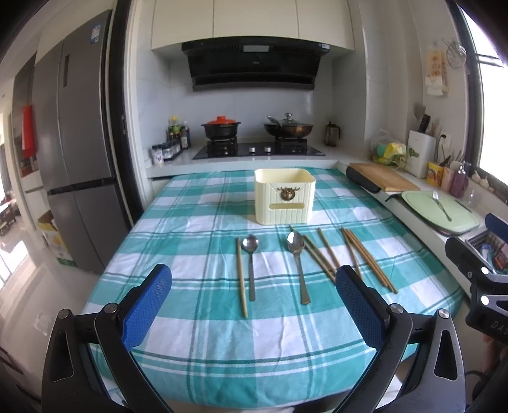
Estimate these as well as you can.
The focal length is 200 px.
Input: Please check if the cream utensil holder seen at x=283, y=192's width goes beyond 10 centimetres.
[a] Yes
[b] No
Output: a
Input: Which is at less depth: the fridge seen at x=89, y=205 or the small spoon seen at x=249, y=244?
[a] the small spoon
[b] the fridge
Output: a
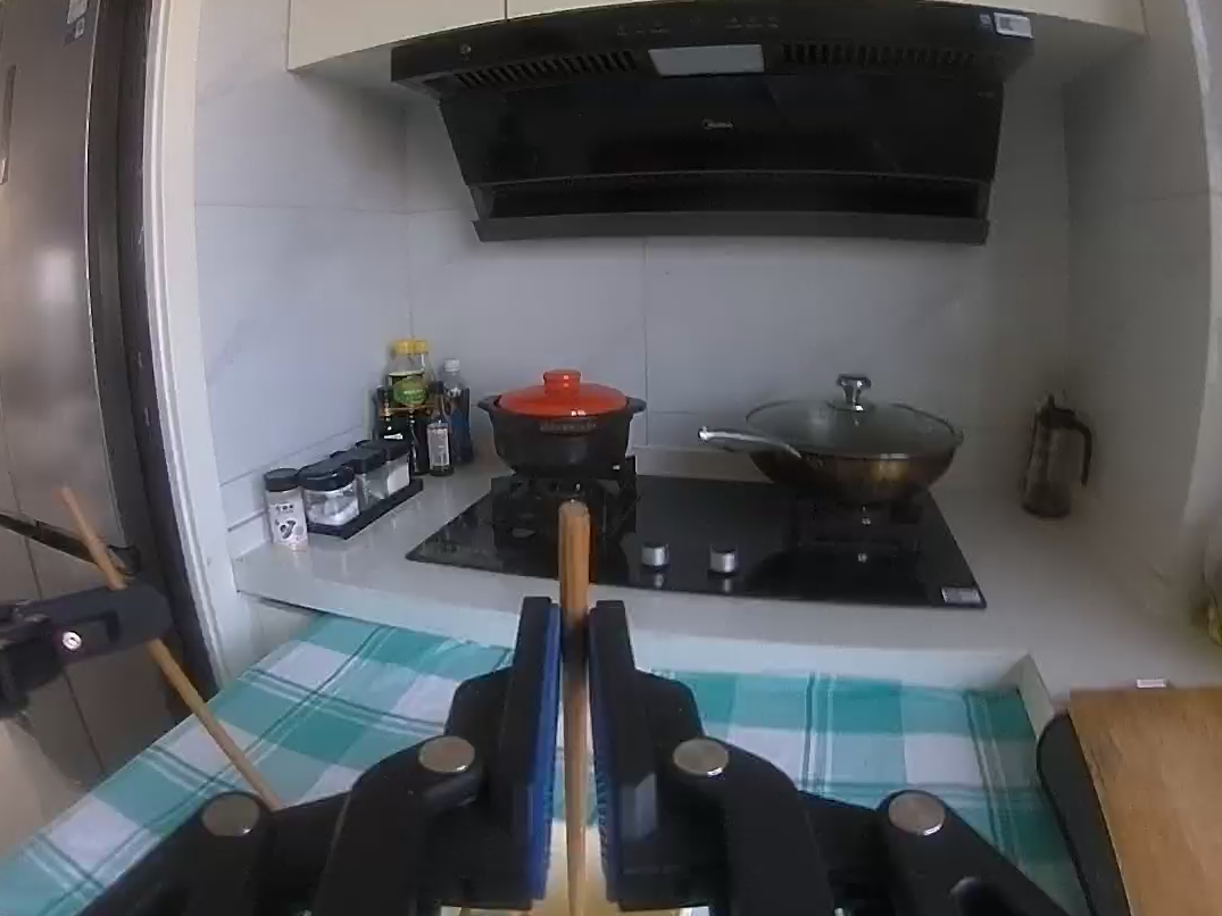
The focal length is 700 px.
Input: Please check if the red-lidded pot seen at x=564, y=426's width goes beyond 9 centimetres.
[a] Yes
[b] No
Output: a
